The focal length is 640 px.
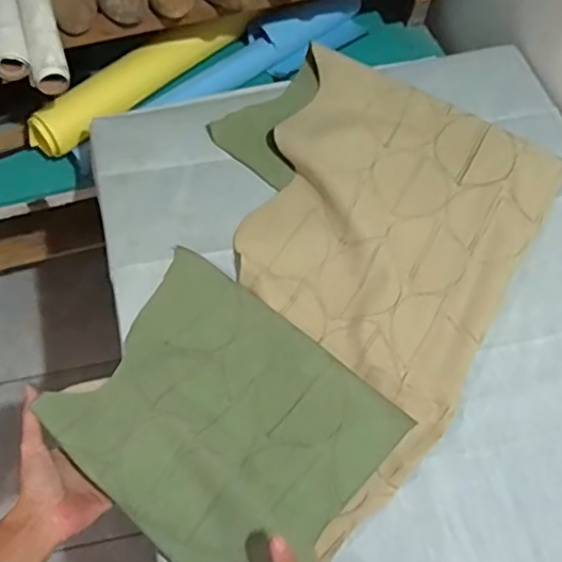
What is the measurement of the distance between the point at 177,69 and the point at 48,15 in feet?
0.926

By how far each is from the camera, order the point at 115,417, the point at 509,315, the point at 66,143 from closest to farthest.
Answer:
the point at 115,417, the point at 509,315, the point at 66,143

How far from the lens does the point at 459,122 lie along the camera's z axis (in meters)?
0.973

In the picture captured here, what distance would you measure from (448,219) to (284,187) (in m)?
0.226

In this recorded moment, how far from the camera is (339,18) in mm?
1255

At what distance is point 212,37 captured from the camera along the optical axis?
1.156 meters

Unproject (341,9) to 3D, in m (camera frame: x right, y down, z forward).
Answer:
(0.115, -0.529, 1.255)

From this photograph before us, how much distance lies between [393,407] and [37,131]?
71.5cm

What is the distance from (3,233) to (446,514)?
1.262 metres

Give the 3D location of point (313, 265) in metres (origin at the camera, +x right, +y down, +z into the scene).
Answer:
(0.041, -0.021, 0.860)

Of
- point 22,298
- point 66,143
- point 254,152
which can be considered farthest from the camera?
point 22,298

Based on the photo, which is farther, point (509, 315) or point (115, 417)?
point (509, 315)

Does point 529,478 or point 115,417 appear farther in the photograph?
point 529,478

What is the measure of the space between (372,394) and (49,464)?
0.357 metres

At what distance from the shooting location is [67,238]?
1.683 metres

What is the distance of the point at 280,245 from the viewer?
0.867 meters

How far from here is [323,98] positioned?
979mm

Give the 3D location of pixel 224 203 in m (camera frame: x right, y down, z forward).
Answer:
(-0.080, -0.108, 0.893)

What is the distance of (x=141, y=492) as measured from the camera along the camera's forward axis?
2.168ft

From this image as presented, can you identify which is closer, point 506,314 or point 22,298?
point 506,314

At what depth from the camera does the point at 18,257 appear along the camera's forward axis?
1468 millimetres

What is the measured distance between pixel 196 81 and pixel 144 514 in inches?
30.80

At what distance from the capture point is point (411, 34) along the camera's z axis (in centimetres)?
129.4
